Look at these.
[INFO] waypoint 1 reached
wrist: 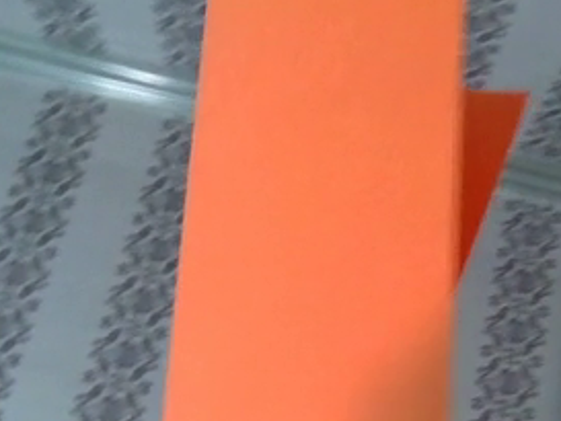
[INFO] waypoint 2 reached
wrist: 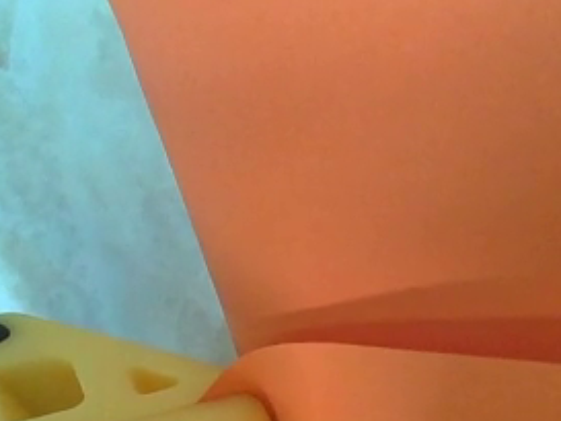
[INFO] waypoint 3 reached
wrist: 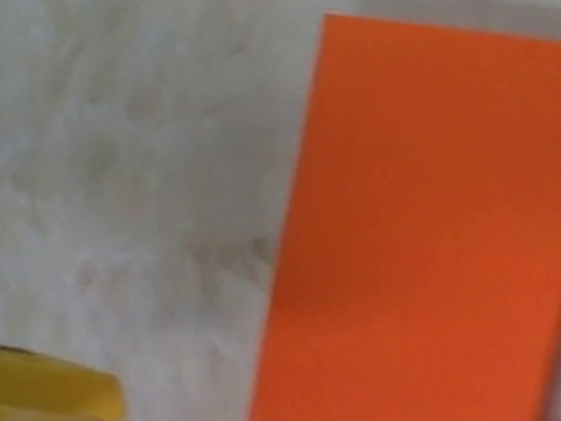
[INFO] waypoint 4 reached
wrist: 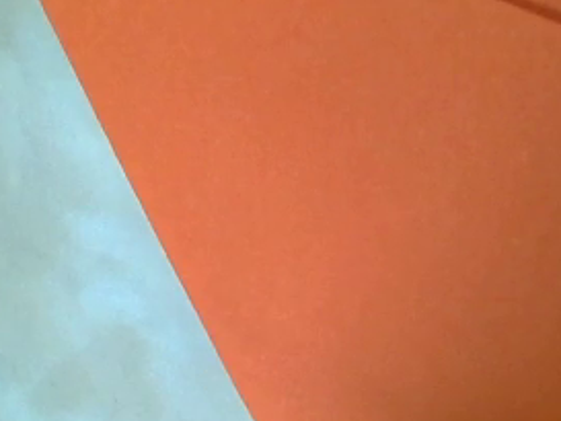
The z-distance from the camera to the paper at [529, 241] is 2.5 in.
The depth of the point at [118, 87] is 3.5 in.
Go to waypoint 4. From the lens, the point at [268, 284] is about 3.3 in away.
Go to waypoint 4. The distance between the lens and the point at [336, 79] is 2.8 in.
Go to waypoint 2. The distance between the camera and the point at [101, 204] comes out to 5.6 in.
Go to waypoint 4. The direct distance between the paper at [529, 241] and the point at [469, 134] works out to 0.4 in.
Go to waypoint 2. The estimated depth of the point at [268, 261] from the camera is 4.2 in.
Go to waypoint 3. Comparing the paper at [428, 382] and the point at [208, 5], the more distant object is the point at [208, 5].
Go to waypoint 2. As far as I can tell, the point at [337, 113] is 3.5 in from the camera.
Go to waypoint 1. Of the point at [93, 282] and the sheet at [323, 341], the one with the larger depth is the point at [93, 282].
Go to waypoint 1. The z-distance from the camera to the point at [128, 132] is 38.0 in.
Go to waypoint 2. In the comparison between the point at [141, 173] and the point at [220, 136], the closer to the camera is the point at [220, 136].
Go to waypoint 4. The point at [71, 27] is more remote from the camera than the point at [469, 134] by 1.0 in.
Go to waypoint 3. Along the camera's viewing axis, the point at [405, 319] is 8.3 in out.
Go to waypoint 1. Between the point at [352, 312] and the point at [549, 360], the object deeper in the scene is the point at [549, 360].
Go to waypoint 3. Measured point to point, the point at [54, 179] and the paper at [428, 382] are 9.9 in apart.
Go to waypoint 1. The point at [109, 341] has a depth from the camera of 34.5 in.
